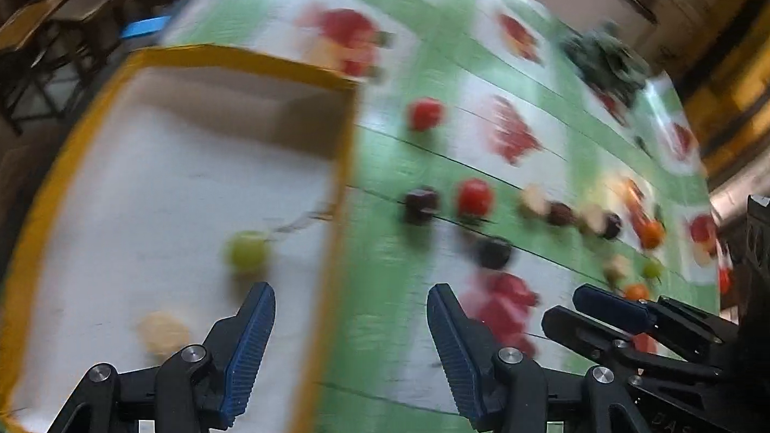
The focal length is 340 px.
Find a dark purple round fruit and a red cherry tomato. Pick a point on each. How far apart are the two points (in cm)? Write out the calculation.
Dark purple round fruit: at (420, 203), depth ≈ 22.6 cm
Red cherry tomato: at (426, 114), depth ≈ 26.2 cm
Difference in the image plane ≈ 7.6 cm
Depth difference = 26.2 - 22.6 = 3.6 cm
Straight-line distance = √(difference in the image plane² + depth difference²) = √(7.6² + 3.6²) = 8.4 cm
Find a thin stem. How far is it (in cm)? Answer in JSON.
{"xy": [292, 225], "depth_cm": 21.6}
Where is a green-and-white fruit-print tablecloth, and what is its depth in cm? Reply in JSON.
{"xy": [408, 400], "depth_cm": 18.5}
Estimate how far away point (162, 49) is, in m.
0.208
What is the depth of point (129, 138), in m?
0.209
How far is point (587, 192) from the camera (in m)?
0.296
